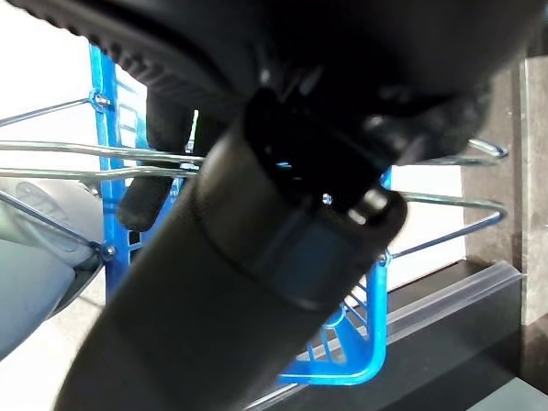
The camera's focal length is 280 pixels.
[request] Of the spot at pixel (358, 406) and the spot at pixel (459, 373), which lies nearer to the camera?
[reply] spot at pixel (358, 406)
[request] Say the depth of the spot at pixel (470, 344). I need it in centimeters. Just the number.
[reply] 56.3
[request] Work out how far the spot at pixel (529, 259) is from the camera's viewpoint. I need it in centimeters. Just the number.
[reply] 58.7
